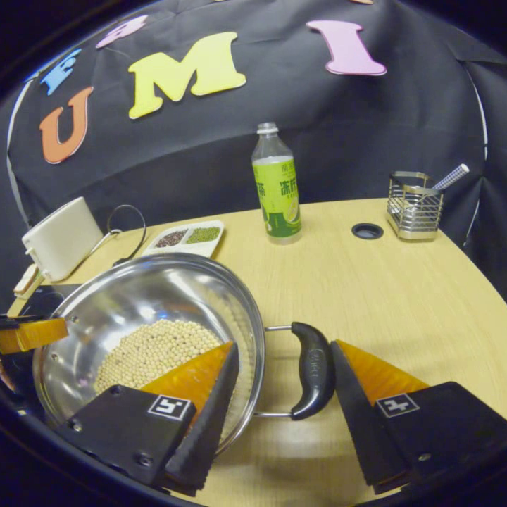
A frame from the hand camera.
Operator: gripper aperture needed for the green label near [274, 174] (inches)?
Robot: 2.2
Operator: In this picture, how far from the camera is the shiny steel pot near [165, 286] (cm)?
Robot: 23.4
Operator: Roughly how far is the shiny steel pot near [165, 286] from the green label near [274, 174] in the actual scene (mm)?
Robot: 217
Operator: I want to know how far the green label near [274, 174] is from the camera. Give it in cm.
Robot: 29.6
